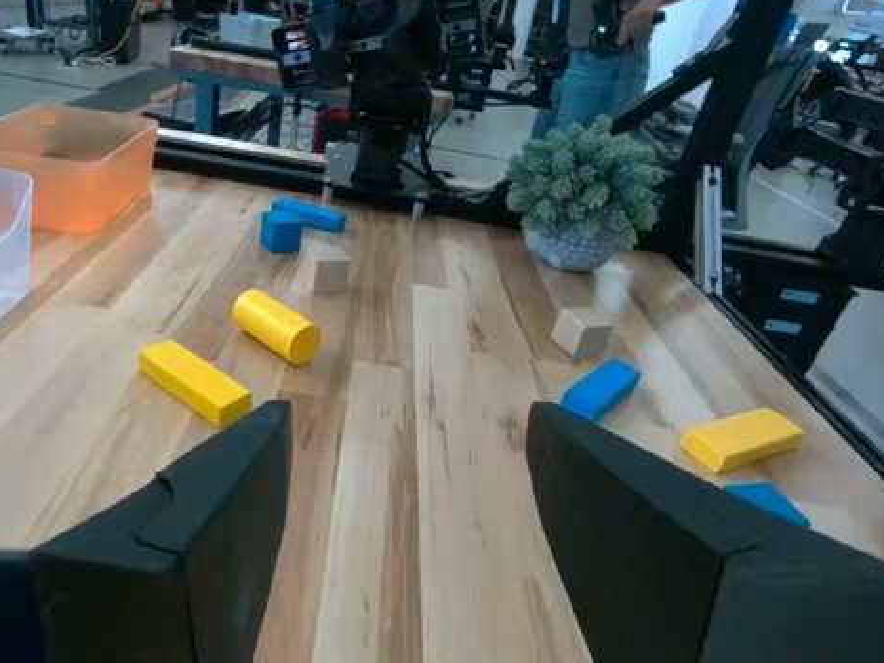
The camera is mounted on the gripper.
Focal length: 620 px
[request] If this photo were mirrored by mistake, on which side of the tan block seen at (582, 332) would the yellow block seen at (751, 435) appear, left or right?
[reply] left
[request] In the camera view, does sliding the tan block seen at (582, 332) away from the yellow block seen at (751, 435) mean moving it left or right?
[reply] left
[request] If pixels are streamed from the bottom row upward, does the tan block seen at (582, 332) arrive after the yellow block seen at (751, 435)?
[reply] yes
